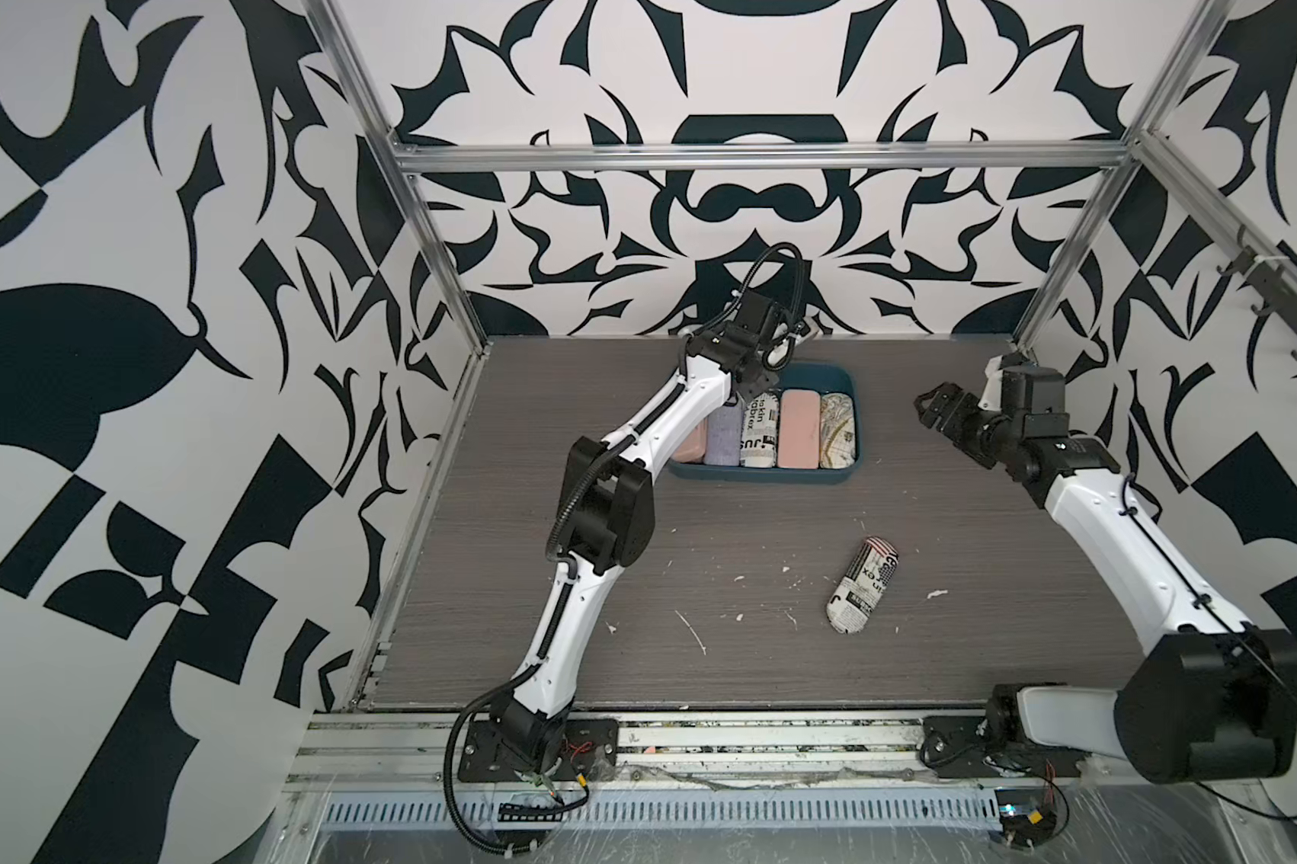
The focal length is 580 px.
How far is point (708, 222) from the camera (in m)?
1.06
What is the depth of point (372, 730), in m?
0.79
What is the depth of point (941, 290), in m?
1.19
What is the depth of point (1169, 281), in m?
0.88
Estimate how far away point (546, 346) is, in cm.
124.8
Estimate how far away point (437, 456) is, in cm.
110.3
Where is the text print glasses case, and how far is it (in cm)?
(758, 439), 98.4 cm
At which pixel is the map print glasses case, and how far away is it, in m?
(837, 415), 1.015 m
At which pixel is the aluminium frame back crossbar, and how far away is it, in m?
(405, 155), 0.931 m
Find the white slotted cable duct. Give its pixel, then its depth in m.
(723, 809), 0.718 m
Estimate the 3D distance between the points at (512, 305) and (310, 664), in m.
0.71
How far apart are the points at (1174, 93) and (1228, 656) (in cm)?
82.5
